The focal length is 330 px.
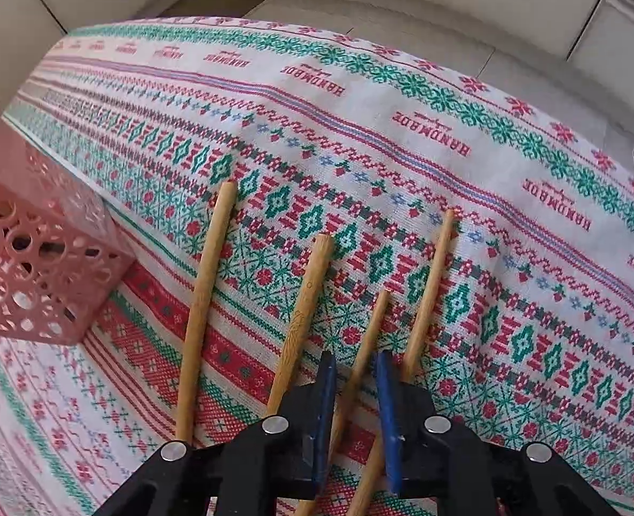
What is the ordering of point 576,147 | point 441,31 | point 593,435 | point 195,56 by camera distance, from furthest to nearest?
point 441,31 → point 195,56 → point 576,147 → point 593,435

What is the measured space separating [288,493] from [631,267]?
0.16 m

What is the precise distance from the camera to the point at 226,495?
0.177 feet

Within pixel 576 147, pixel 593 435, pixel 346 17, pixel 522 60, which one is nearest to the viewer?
pixel 593 435

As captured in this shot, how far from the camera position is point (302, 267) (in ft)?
0.41

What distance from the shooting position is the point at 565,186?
11.4cm

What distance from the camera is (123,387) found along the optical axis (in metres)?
0.12

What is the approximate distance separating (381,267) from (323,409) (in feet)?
0.18

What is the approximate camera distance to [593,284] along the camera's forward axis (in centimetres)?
10.1

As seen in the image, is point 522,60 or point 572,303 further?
point 522,60

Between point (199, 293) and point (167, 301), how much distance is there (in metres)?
0.02

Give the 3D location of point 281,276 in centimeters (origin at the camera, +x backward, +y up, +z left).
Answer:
(-12.5, -0.7, 1.4)

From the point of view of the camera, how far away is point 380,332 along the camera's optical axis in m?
0.11

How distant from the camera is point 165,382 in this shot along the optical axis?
122 millimetres

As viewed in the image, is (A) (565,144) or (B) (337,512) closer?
(B) (337,512)

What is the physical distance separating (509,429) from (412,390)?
0.153 feet

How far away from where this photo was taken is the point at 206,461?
70 mm

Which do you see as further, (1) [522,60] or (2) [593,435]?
(1) [522,60]

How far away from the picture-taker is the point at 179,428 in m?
0.11

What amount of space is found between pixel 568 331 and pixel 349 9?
80.9 centimetres

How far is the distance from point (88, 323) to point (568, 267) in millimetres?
217

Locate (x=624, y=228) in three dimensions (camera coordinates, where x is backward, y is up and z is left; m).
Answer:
(-0.103, 0.018, -0.141)

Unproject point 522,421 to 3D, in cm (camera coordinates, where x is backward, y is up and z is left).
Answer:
(-9.3, -6.0, -7.4)
